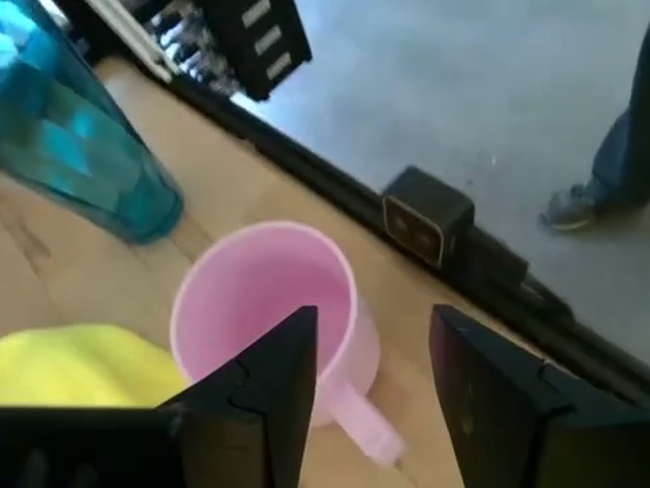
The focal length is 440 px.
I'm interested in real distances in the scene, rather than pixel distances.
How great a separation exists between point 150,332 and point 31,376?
7.3cm

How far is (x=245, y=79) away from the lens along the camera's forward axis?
63.9cm

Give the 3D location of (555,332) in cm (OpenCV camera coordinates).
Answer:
(12.6, 4.9, 23.5)

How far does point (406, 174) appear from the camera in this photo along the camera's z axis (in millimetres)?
248

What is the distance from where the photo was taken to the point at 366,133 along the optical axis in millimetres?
1391

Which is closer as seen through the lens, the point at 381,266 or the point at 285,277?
the point at 285,277

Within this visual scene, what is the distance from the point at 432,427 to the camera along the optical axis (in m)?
0.235

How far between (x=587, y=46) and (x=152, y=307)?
1509mm

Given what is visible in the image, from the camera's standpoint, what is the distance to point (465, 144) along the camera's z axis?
127.1cm

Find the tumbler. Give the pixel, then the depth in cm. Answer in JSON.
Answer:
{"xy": [29, 115], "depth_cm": 24.1}

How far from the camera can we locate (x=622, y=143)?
0.854m

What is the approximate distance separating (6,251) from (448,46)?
1474 mm

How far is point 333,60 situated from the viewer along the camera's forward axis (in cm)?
162.0

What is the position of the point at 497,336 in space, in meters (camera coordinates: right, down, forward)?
(0.034, 0.018, 0.084)

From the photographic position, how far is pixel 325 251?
0.213 metres

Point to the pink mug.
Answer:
(272, 305)

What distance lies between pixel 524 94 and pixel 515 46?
216 mm

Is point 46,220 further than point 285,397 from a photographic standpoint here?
Yes
